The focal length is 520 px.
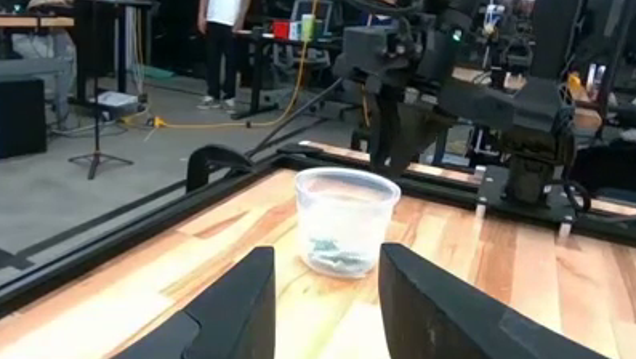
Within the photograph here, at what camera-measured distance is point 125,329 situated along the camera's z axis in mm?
393

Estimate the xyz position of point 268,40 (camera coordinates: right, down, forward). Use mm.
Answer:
(-394, -1082, 4032)

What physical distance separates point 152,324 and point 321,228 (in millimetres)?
178

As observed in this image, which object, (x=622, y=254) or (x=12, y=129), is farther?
(x=12, y=129)

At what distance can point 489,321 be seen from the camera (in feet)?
0.240

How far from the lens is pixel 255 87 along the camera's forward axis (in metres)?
4.319

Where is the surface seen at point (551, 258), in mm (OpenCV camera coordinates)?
(270, 92, 617)

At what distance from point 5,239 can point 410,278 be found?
2.453m

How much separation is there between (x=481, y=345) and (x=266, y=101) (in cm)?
461.6

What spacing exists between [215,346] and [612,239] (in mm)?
738

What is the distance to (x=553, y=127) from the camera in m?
0.650

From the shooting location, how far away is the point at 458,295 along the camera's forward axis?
0.269 ft

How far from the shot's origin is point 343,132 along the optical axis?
3.592m

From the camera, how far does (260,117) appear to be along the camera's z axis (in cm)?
441.4

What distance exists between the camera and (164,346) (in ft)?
0.208

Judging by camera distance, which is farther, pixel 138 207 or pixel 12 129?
pixel 12 129

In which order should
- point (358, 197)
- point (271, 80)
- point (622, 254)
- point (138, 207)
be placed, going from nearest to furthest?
point (358, 197), point (622, 254), point (138, 207), point (271, 80)

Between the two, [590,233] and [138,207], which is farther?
[138,207]

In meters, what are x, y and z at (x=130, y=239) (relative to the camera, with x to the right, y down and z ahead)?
(-0.192, 0.061, 0.518)

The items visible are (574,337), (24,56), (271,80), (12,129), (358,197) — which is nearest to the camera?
(574,337)

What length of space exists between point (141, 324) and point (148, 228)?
0.529 ft

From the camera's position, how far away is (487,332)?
70 mm

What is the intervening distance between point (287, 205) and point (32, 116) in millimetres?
2948
